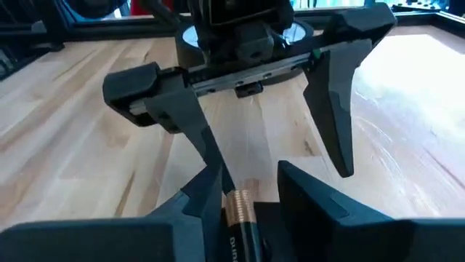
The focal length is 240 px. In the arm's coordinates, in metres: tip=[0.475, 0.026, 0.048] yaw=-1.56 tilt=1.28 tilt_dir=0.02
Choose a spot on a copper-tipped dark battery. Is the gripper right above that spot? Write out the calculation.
Copper-tipped dark battery: pixel (244, 237)
Spot straight below the gripper: (254, 195)
Offset right in the image ≈ -0.006 m
Offset up in the image ≈ -0.021 m
Image right, in the arm's axes = (cos(yaw), sin(yaw)) = (cos(-1.56), sin(-1.56)) = (0.011, -1.000)
Image up, in the arm's axes = (-sin(yaw), cos(yaw)) = (1.000, 0.011)
Move = offset right × image right + offset up × image up = -0.006 × (0.011, -1.000) + (-0.021) × (1.000, 0.011) = (-0.021, 0.006) m
Target = tip + move = (0.475, 0.026) + (-0.021, 0.006) = (0.454, 0.032) m
Length of the move = √((-0.021)² + 0.006²) = 0.022 m
Lined up (within 0.02 m)? 0.022 ≥ 0.02, so no
